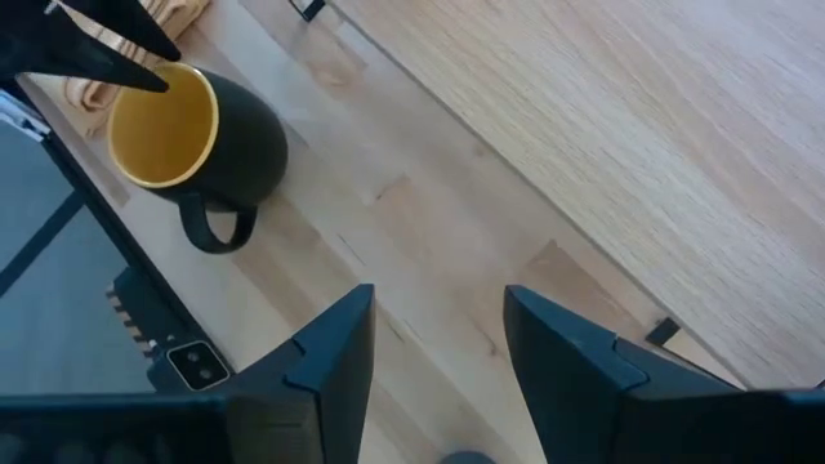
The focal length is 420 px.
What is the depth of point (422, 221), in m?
0.349
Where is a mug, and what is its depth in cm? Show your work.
Location: (196, 134)
Edges: (156, 193), (253, 96)
Apparent span = sqrt((253 - 156)^2 + (193 - 96)^2) = 137 px
Actual span: about 10.1 cm
Distance = focal length * actual span / apparent span = 420 * 10.1 / 137 = 31.0 cm
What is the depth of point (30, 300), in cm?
148.8
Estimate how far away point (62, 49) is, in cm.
23.3
